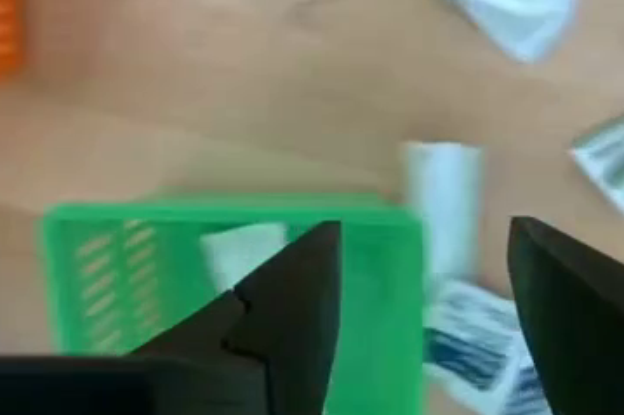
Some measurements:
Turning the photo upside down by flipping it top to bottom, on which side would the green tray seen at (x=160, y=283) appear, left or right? Left
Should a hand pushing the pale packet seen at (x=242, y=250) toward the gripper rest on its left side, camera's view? Yes
